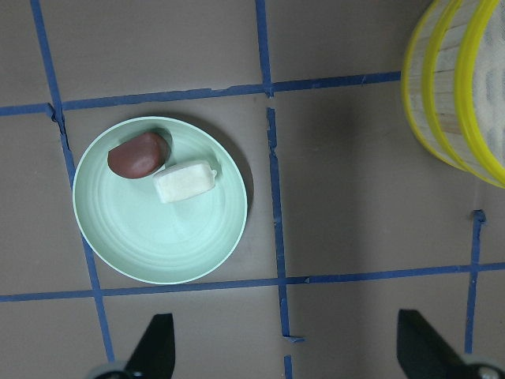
**How far should the end effector advance along its axis to be level with the pale green plate at pixel (156,242)?
(A) 141 mm
(B) 34 mm
(C) 69 mm
(D) 287 mm**
(D)

**Left or right of the gripper: the pale green plate at pixel (156,242)?
(A) left
(B) right**
(A)

